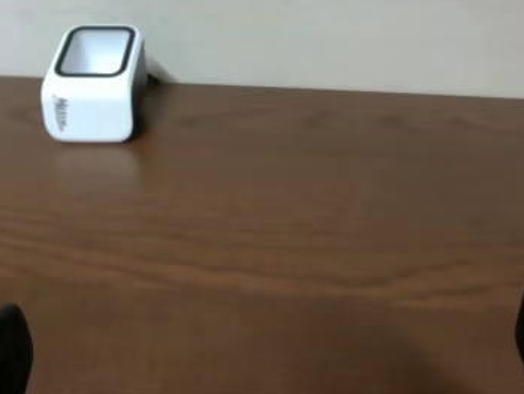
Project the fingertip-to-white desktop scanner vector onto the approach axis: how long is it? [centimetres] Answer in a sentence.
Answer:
The white desktop scanner lies ahead of the gripper tips, along the gripper axis, by 38cm.
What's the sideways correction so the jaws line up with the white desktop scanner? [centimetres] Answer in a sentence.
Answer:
Laterally, the white desktop scanner lies away from the gripper tips by 16cm left.
